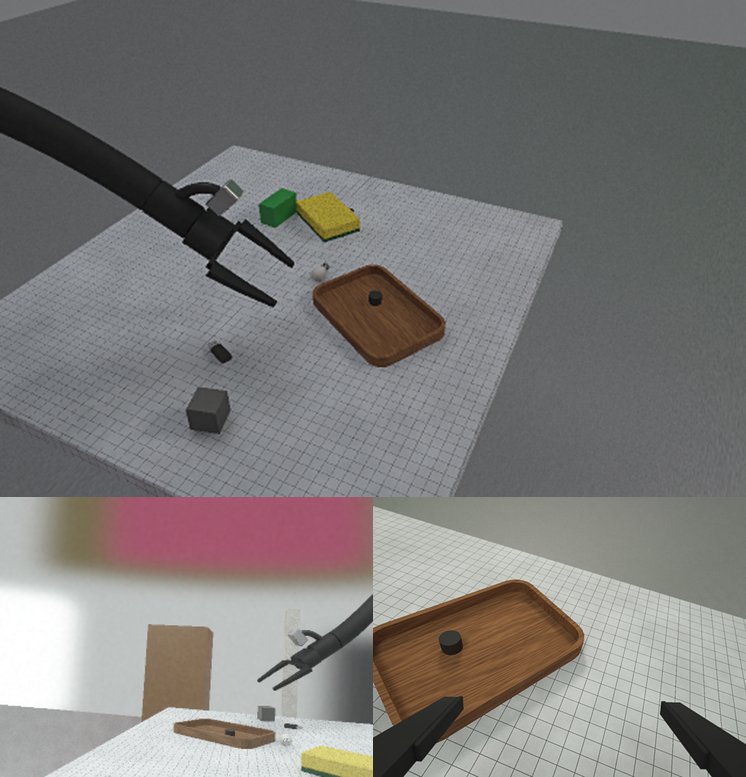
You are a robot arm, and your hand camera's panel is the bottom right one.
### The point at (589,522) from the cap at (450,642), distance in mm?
2323 mm

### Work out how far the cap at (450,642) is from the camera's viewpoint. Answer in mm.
243 mm

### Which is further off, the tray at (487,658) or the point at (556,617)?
The point at (556,617)

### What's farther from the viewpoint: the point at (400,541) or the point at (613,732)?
The point at (400,541)

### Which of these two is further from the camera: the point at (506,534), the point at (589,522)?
The point at (589,522)

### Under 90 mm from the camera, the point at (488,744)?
No

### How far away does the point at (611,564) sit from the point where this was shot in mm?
1861 mm

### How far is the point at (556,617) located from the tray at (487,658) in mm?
90 mm

